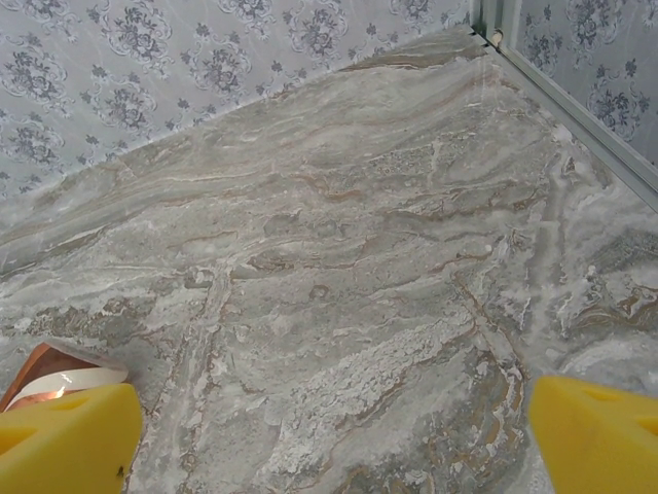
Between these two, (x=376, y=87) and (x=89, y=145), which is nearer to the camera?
(x=376, y=87)

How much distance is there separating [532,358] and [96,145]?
49.7cm

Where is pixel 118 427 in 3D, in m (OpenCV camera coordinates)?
(-0.046, 0.039, 0.086)

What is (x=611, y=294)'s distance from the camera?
0.243 metres

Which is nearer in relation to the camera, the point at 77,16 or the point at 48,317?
the point at 48,317

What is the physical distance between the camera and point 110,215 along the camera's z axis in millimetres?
401

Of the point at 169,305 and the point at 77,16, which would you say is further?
the point at 77,16

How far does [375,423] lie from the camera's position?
234mm

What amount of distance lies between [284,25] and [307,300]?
0.307m

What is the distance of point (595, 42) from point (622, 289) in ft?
0.790

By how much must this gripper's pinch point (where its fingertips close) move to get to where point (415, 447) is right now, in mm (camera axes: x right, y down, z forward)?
(47, 76, 129)

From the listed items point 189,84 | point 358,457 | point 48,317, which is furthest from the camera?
point 189,84

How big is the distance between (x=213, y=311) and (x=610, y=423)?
276 millimetres

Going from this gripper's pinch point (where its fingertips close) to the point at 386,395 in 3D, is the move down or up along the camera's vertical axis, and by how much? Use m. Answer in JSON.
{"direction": "down", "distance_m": 0.054}

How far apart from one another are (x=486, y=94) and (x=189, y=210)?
297mm

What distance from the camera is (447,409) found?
229 mm

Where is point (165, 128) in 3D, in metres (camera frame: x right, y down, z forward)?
(-0.197, -0.142, 0.476)

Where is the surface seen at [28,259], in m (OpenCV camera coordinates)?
(-0.299, 0.012, 0.394)

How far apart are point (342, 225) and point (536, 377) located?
17.0 centimetres

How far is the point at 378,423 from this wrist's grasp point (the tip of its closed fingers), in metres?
0.158

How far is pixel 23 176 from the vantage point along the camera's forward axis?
0.476 meters

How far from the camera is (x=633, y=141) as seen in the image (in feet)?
1.139

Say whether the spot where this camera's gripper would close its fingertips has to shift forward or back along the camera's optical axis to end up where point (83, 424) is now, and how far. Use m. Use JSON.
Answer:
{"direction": "back", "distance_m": 0.019}

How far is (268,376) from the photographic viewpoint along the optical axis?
0.874ft

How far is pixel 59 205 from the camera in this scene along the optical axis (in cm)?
43.3

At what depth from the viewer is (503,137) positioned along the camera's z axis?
33.5cm

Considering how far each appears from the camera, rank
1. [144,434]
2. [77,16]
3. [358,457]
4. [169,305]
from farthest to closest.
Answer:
1. [77,16]
2. [169,305]
3. [144,434]
4. [358,457]
